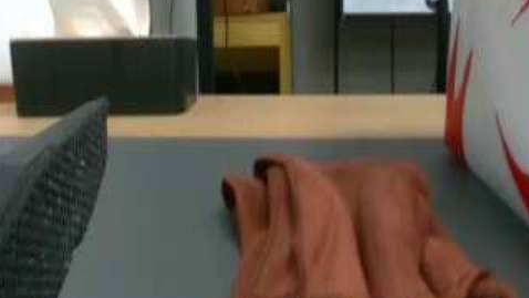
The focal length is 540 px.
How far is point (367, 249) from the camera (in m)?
0.274
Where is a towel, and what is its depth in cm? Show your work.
Location: (355, 273)
Edges: (239, 266), (503, 282)
Size in pixels = √((503 − 239)² + (282 − 266)²) = 264 px
Actual size ≈ 13.3 cm
Distance from the camera = focal length × actual size ÷ size in pixels = 540 × 13.3 ÷ 264 = 27.2 cm
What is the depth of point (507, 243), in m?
0.333
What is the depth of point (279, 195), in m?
0.328
